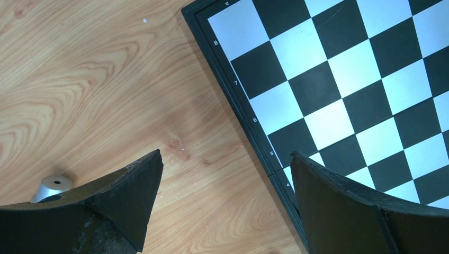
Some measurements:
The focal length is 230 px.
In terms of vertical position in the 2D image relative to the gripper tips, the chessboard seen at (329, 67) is further up.
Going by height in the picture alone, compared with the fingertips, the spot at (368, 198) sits lower.
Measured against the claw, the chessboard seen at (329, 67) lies right.
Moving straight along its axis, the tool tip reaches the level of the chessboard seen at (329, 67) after 8 cm.
